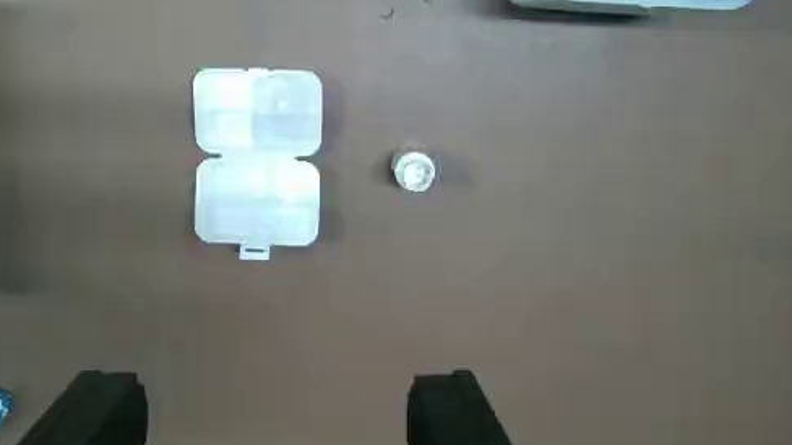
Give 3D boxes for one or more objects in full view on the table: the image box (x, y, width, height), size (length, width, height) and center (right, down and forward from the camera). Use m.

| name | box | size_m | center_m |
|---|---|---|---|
| white plastic box | [193, 68, 130, 192] | [0.161, 0.108, 0.025] | [-0.121, -0.053, 0.544] |

